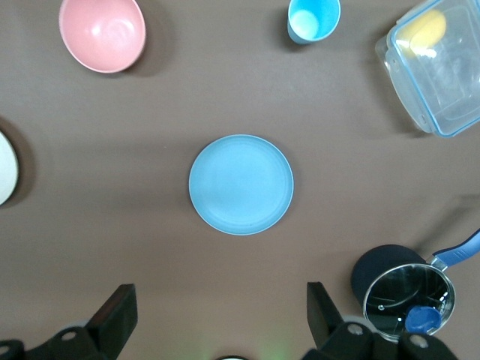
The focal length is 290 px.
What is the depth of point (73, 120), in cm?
55.1
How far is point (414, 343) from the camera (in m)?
0.094
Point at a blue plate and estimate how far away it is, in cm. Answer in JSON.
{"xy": [241, 185], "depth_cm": 57.5}
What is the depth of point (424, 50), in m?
0.454
